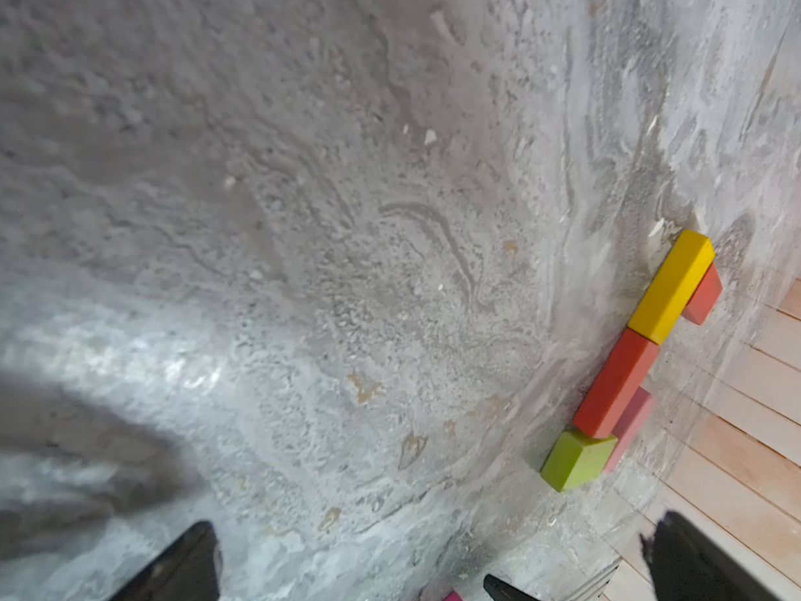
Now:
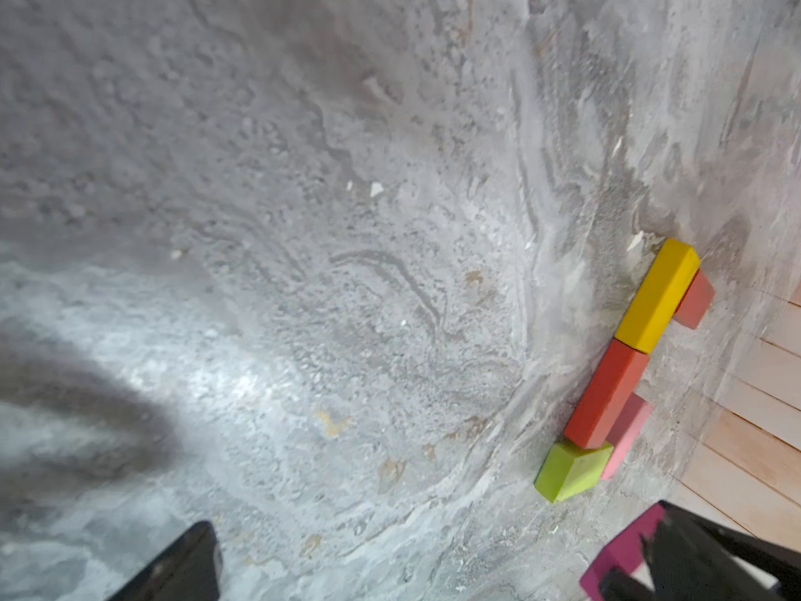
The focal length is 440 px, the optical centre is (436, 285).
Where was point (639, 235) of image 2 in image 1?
[660, 222]
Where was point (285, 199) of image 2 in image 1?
[343, 134]
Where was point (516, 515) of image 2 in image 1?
[520, 503]
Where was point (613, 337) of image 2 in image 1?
[626, 326]
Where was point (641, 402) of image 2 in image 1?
[646, 395]
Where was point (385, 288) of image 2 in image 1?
[428, 247]
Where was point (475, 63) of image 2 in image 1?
[535, 13]
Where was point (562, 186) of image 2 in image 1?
[599, 160]
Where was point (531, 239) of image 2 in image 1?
[565, 212]
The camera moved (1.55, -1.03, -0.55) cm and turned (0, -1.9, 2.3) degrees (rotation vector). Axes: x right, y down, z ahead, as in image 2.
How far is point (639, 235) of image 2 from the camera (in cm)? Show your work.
In image 1: (660, 222)
Lens distortion: small
Corrected for the turn = (660, 222) rotated by (0, 1.9, -2.3) degrees = (676, 211)
Parallax in x = 676 − 639 = 37 px
Pixels from centre = 676 − 436 = 240 px
Depth = (focal length × move right − pixels from centre × move ahead) ÷ parallax = (440 × 1.55 − 240 × (-0.55)) ÷ 37 = (682 − (-132)) ÷ 37 = 814 ÷ 37 = 22.0 cm
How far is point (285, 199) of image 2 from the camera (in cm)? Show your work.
In image 1: (343, 134)
Lens distortion: small, but non-square pixels can throw off triangulation
Depth ≈ 9.4 cm
